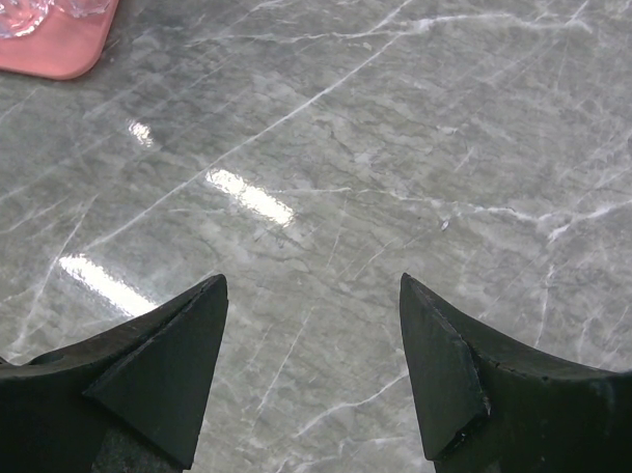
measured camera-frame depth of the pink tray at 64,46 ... 365 millimetres
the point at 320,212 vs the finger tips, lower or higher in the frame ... higher
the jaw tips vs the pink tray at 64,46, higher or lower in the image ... lower
